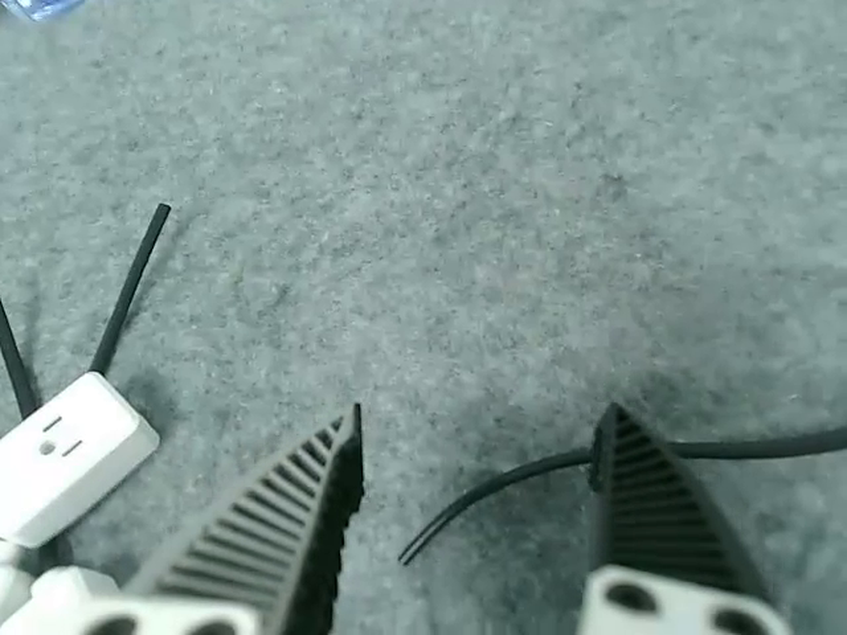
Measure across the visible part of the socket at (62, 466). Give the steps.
Real size ≈ 3.4 cm
Edges: (25, 420), (94, 505)
Apparent size = √((94 − 25)² + (505 − 420)²) = 109 px
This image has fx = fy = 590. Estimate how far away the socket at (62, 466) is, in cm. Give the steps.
Distance from the camera = focal length × real size ÷ apparent size = 590 × 3.4 ÷ 109 = 18.4 cm
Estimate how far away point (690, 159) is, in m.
0.215
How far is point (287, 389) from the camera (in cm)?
20.3
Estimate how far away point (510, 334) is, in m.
0.196
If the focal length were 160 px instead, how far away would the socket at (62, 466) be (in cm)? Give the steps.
Distance from the camera = focal length × real size ÷ apparent size = 160 × 3.4 ÷ 109 = 5.0 cm
